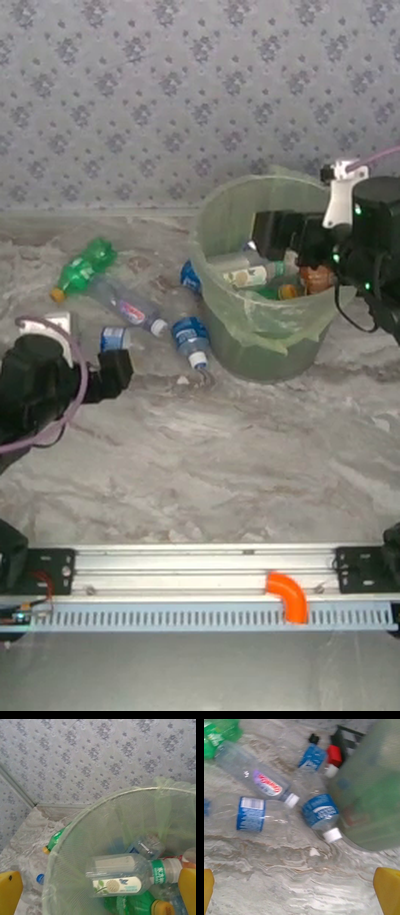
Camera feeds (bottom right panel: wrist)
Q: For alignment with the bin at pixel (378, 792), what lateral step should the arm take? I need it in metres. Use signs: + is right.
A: 0.13
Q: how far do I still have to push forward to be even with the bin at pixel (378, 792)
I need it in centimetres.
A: 17
